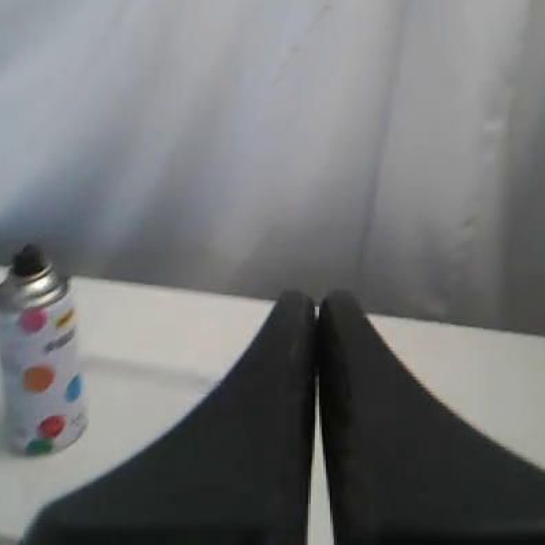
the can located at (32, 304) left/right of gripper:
left
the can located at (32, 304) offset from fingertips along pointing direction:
13.1in
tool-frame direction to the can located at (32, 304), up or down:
down
